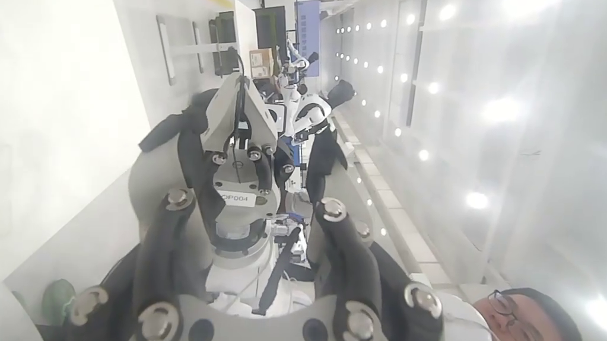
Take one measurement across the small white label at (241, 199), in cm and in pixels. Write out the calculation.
Real size: about 2.7 cm
Edge pixels: (221, 196), (255, 201)
Size in pixels = sqrt((255 - 221)^2 + (201 - 196)^2) = 34 px
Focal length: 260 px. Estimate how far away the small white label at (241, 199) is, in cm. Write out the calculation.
Distance = focal length * real size / size in pixels = 260 * 2.7 / 34 = 20.6 cm
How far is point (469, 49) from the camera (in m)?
4.522
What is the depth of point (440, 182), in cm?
510.6
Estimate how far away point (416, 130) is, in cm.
575.3
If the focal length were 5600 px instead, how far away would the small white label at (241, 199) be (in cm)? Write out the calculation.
Distance = focal length * real size / size in pixels = 5600 * 2.7 / 34 = 444.7 cm
